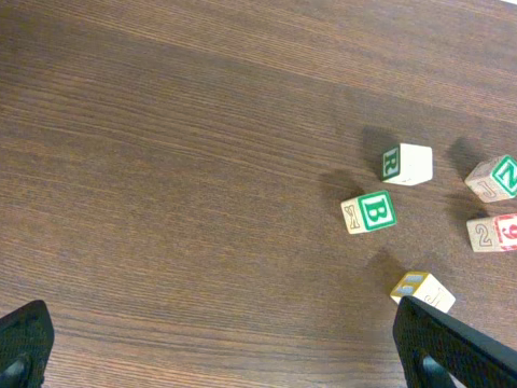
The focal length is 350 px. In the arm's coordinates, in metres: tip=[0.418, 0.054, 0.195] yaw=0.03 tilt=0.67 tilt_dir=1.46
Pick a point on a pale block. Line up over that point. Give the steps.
Pale block: at (420, 285)
Going straight down, the gripper lands at: (196, 285)
Offset right in the image ≈ 0.184 m
Offset up in the image ≈ 0.002 m
Image right, in the arm's axes = (cos(yaw), sin(yaw)) = (cos(0.03), sin(0.03)) = (1.000, 0.030)
Image up, in the arm's axes = (-sin(yaw), cos(yaw)) = (-0.030, 1.000)
Move = offset right · image right + offset up · image up = 0.184 · (1.000, 0.030) + 0.002 · (-0.030, 1.000) = (0.184, 0.008) m
Goal = tip + move = (0.418, 0.054) + (0.184, 0.008) = (0.602, 0.062) m
Length of the move = √(0.184² + 0.008²) = 0.184 m
Lined up before the move (within 0.02 m)? 0.184 ≥ 0.02, so no
